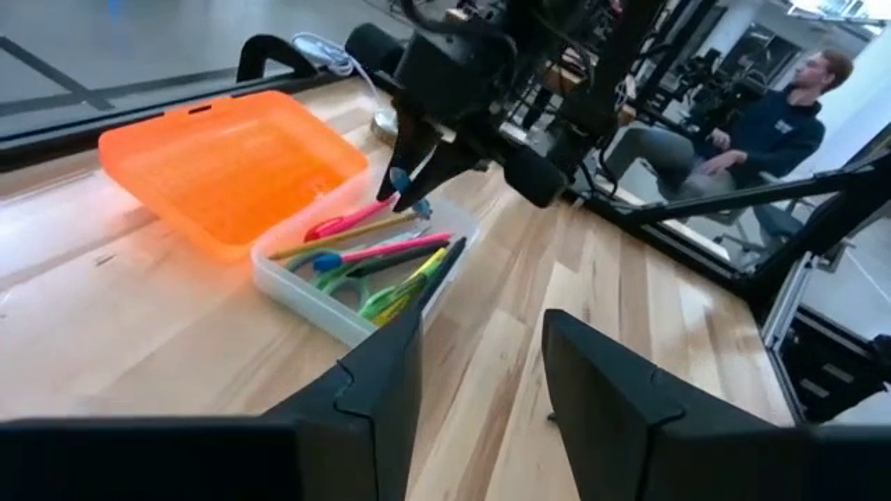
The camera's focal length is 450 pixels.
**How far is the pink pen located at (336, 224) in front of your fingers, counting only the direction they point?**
30.0 centimeters

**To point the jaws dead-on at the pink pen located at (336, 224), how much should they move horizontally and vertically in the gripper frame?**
11.4 centimeters left, then 6.0 centimeters down

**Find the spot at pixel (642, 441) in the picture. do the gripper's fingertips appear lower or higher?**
higher

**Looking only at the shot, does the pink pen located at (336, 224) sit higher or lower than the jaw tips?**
higher

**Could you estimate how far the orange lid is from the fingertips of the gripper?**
37.9 centimeters

